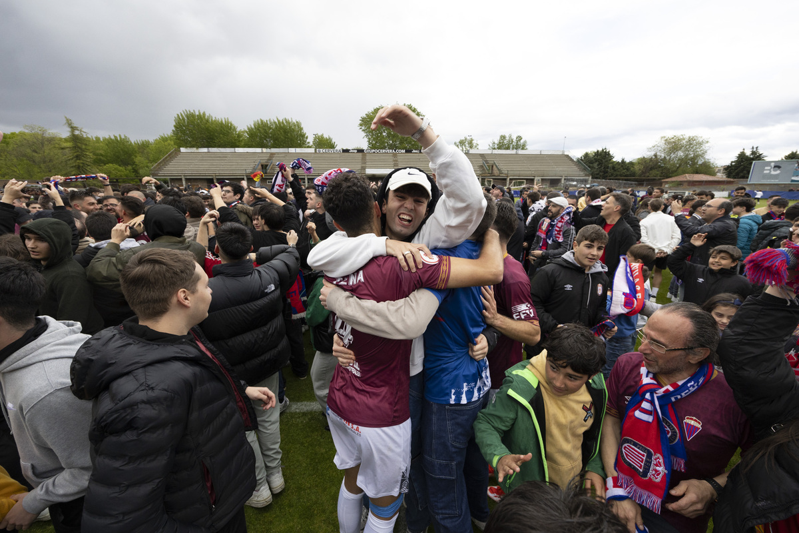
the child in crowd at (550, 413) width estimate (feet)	1.3
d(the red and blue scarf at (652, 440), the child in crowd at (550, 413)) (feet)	1.1
